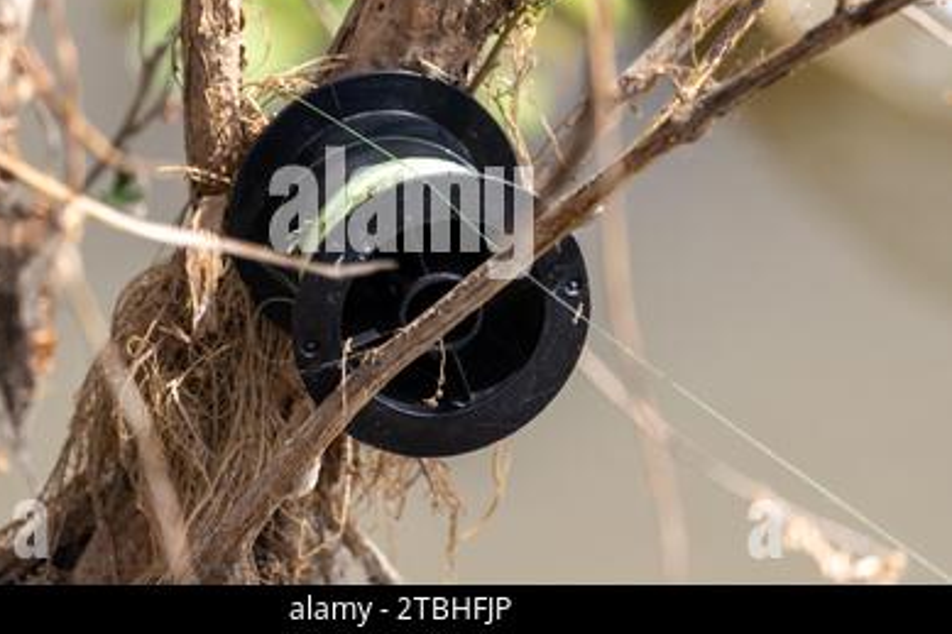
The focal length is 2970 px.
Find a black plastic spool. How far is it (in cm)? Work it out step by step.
Pixel: (385, 302)
Endpoints: (307, 96), (507, 434)
Size in pixels = sqrt((507 - 307)**2 + (434 - 96)**2) = 393 px
Real size ~ 9.0 cm
Distance = focal length * real size / size in pixels = 2970 * 9.0 / 393 = 68.0 cm
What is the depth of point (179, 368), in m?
0.723
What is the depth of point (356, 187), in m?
0.670
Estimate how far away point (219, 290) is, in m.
0.714
